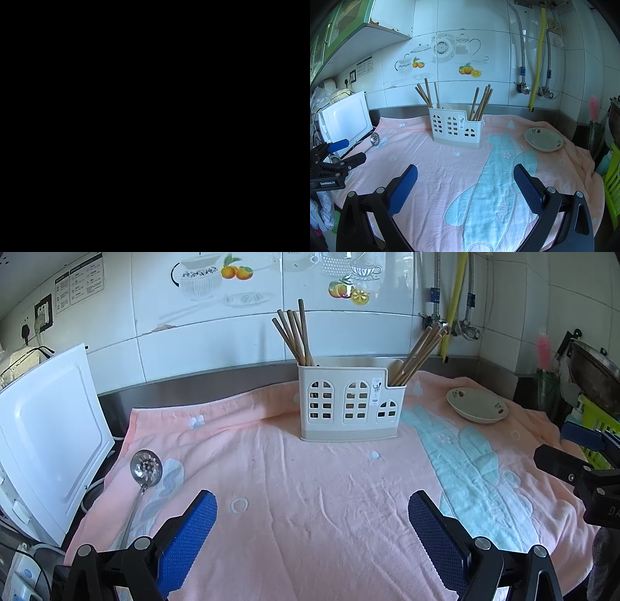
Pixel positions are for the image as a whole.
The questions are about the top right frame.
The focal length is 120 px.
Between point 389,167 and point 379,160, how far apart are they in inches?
2.80

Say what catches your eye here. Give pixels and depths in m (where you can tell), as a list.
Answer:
- green rack (612, 184)
- white utensil holder (456, 127): 0.412 m
- small white dish (543, 142): 0.430 m
- steel slotted ladle (375, 139): 0.440 m
- white appliance (347, 118)
- pink towel (434, 167): 0.351 m

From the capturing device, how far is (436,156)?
0.394 metres

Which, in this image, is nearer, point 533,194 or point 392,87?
point 533,194

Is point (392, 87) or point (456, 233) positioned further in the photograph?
point (392, 87)

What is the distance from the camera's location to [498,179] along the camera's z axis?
0.303 meters

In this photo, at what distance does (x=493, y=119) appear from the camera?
1.761 feet

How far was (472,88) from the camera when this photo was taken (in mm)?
516

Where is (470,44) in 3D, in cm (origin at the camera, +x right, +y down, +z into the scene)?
(2.3, -38.1, 41.7)

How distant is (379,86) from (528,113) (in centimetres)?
81.3

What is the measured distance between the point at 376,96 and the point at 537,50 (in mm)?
875

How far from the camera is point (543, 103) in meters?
0.509

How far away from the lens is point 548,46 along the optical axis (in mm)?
341

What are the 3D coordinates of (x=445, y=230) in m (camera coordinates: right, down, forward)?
(-0.040, 0.202, 0.180)

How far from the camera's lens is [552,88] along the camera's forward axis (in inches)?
18.21

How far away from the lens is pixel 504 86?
0.498 metres

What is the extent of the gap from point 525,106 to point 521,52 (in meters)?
0.263

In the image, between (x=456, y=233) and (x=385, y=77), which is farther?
(x=385, y=77)
